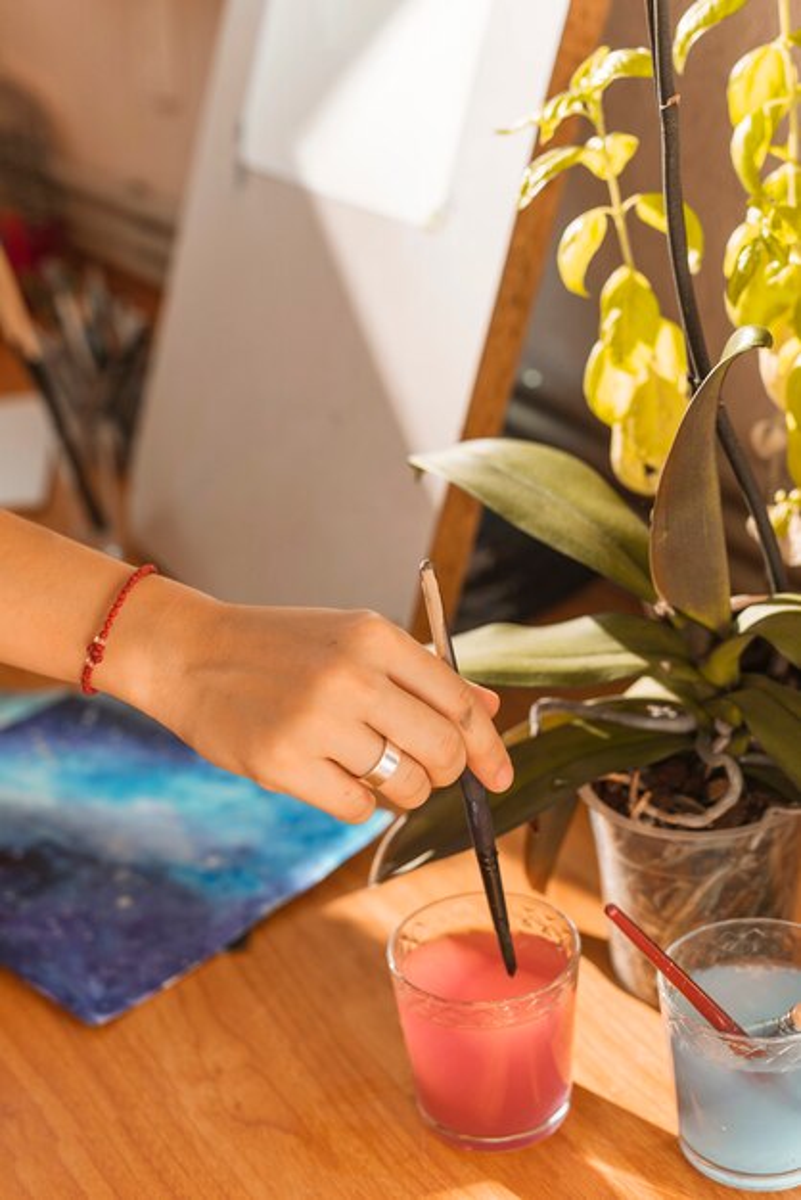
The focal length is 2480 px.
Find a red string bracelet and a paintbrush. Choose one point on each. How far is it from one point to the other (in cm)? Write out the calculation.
Red string bracelet: at (106, 629), depth ≈ 94.7 cm
Paintbrush: at (474, 784), depth ≈ 92.9 cm
Gap in the image plane ≈ 15.1 cm
Depth gap = 94.7 − 92.9 = 1.8 cm
Total distance = √(gap in the image plane² + depth gap²) = √(15.1² + 1.8²) = 15.2 cm
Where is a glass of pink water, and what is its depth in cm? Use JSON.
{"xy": [487, 1018], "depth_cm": 93.9}
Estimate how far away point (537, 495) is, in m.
1.037
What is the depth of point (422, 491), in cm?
127.6
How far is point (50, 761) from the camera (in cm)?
127.6
